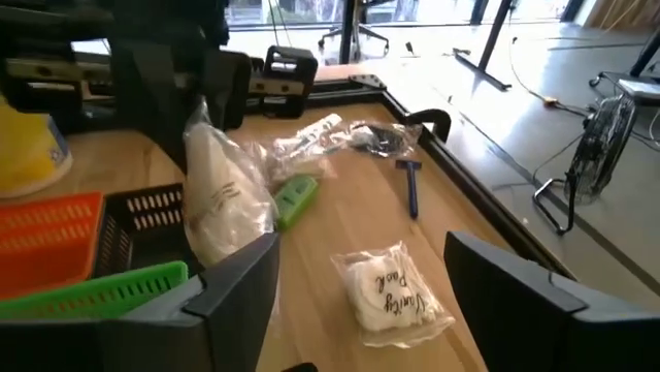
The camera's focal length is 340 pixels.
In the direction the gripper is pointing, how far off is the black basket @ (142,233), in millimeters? The black basket @ (142,233) is 228 mm ahead.
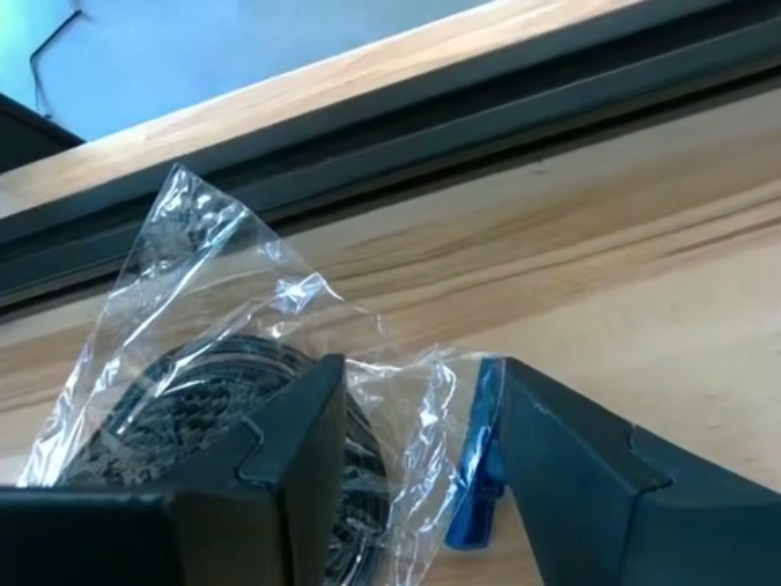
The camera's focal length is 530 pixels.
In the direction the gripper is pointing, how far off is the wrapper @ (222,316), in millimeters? The wrapper @ (222,316) is 21 mm ahead.
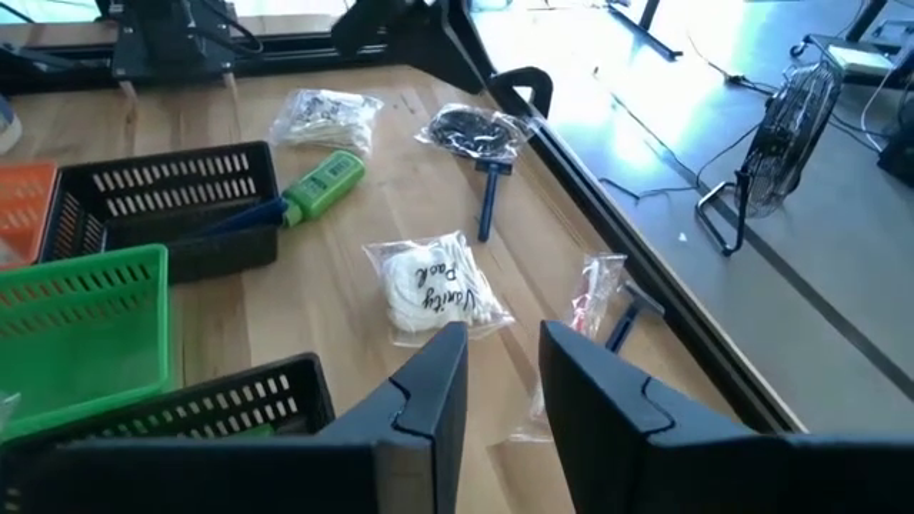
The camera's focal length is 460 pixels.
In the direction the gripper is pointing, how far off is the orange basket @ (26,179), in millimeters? The orange basket @ (26,179) is 252 mm ahead.
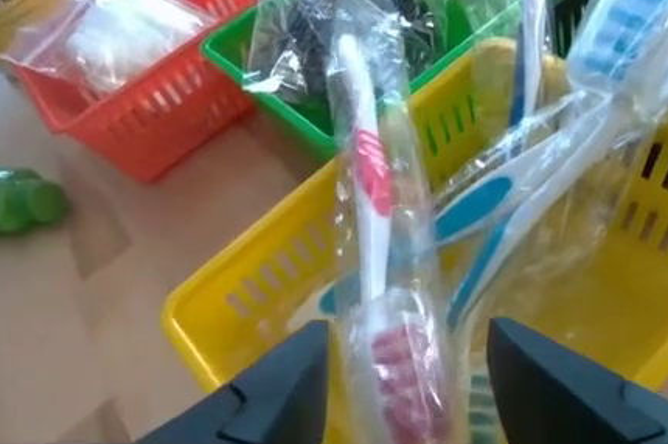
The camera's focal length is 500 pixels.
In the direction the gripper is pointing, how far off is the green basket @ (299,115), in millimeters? The green basket @ (299,115) is 99 mm ahead.
